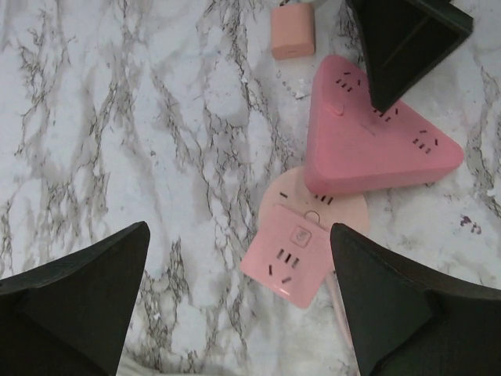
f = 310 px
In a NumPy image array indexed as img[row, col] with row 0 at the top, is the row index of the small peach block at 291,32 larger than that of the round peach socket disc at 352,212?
no

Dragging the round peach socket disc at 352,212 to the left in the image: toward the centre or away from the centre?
toward the centre

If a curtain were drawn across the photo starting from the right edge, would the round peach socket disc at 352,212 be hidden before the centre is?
yes

